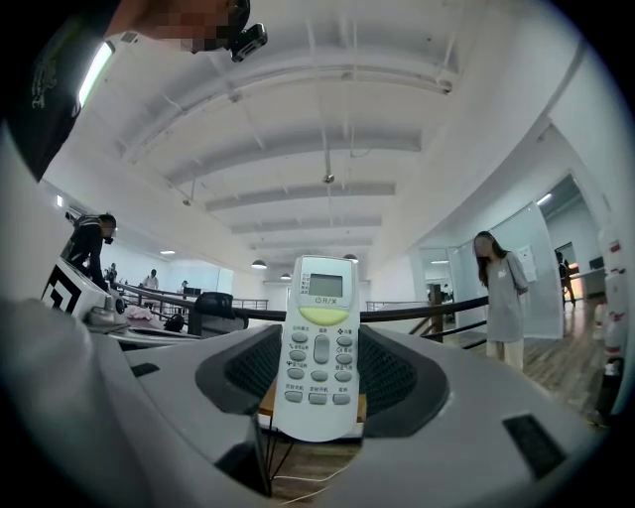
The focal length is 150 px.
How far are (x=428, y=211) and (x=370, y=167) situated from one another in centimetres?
155.1

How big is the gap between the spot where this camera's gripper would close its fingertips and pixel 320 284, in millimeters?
32

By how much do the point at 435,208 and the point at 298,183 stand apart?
296.3 centimetres

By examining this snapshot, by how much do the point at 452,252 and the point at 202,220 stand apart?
318.66 inches

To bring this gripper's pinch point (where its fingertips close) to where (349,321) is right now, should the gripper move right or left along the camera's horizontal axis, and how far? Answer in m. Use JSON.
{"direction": "right", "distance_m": 0.029}

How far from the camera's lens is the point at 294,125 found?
2052 millimetres

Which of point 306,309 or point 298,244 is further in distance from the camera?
point 298,244

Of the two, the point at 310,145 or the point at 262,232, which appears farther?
the point at 262,232

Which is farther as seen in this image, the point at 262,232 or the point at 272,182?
the point at 262,232

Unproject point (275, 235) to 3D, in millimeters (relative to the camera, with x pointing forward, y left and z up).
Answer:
(5699, 1655, 704)

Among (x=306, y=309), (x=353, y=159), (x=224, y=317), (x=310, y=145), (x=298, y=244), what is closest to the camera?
(x=306, y=309)

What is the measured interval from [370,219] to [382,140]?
2.933 meters

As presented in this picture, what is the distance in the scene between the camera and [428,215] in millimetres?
2245

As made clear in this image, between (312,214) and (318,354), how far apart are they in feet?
15.812

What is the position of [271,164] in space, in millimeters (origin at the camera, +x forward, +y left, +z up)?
(2851, 989, 1907)

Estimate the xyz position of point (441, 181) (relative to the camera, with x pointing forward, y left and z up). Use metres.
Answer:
(1.773, -1.866, 1.103)

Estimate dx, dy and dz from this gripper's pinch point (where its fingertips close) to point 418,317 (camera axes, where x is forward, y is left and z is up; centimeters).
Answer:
(86.5, -76.9, -42.9)

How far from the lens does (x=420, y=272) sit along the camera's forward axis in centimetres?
340.3

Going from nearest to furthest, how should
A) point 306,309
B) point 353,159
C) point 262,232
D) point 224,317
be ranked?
point 306,309
point 224,317
point 353,159
point 262,232

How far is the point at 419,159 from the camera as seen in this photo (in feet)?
7.394

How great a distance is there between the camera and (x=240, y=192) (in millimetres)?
3692

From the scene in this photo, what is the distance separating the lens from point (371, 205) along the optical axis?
420.1 centimetres

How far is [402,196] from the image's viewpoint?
10.519 ft

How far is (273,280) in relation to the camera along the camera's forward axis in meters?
6.703

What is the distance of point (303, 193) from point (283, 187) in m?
0.541

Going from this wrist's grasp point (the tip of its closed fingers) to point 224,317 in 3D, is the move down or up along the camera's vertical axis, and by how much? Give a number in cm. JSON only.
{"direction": "down", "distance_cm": 38.3}

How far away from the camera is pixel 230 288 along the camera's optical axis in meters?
5.577
